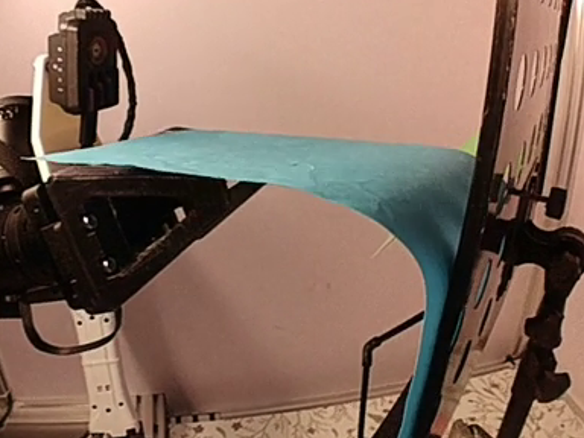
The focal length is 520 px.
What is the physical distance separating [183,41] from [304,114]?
0.20m

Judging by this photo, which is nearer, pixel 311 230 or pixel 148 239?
pixel 148 239

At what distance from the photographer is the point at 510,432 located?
36.0cm

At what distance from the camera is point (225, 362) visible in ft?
2.87

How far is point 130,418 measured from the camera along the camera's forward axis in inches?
23.39

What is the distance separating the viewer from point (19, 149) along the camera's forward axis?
0.29m

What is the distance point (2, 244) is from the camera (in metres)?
0.28

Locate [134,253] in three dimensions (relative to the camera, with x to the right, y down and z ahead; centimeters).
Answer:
(-7.1, 1.6, 22.7)

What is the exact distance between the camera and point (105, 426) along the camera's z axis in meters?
0.59

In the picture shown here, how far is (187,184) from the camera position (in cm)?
20.6

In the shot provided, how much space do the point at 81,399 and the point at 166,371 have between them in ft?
0.56

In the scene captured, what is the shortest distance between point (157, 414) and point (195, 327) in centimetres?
17.2

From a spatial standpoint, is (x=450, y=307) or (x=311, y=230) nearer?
(x=450, y=307)

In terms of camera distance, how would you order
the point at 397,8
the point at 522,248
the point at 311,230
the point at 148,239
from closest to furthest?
the point at 148,239 → the point at 522,248 → the point at 397,8 → the point at 311,230

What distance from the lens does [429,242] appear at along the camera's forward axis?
13.6cm

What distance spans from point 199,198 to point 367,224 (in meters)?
0.63

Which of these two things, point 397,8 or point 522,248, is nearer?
point 522,248

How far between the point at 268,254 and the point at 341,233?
0.12 meters

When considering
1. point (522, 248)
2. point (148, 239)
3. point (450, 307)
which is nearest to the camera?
point (450, 307)

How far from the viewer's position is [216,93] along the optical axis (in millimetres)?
680

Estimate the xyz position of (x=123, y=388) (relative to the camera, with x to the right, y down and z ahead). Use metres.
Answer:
(-0.207, 0.212, 0.599)

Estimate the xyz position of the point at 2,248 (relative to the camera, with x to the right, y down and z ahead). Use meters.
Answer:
(-0.173, 0.019, 0.276)

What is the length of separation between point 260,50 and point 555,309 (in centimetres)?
50.8
